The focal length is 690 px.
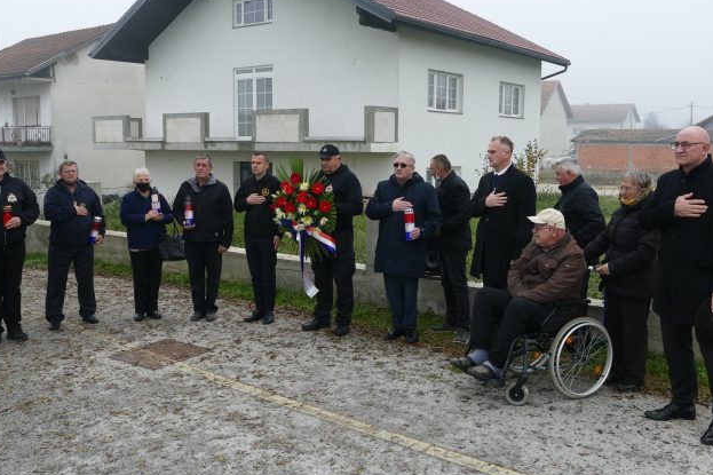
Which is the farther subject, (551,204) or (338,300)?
(551,204)

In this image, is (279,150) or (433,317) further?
(279,150)

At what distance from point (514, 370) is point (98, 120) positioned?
19681 mm

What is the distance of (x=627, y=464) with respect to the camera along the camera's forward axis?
4553mm

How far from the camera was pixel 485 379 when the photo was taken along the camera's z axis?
18.4 feet

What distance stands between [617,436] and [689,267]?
1.31 metres

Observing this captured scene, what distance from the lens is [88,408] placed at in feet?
18.4

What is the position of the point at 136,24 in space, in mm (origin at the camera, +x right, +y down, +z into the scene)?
(-6436, -6234, 20171)

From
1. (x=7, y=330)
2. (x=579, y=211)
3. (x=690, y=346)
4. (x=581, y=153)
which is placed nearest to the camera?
(x=690, y=346)

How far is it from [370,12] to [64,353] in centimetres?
1071

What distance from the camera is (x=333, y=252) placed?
296 inches

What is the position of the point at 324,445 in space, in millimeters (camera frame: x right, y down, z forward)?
(-223, 1444, 4850)

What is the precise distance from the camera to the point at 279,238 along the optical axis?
26.1 feet

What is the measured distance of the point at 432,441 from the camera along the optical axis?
4.90 metres

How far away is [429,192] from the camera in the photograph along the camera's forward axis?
277 inches

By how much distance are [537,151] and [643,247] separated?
1637 centimetres

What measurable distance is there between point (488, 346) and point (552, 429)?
93 centimetres

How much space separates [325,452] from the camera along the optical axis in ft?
15.6

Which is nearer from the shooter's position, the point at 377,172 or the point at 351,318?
the point at 351,318

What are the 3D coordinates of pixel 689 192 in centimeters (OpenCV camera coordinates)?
(237, -32, 495)

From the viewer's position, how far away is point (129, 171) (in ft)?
99.0

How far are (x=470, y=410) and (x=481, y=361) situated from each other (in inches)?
17.5

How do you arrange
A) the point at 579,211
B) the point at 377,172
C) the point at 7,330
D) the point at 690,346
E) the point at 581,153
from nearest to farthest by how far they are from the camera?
1. the point at 690,346
2. the point at 579,211
3. the point at 7,330
4. the point at 377,172
5. the point at 581,153
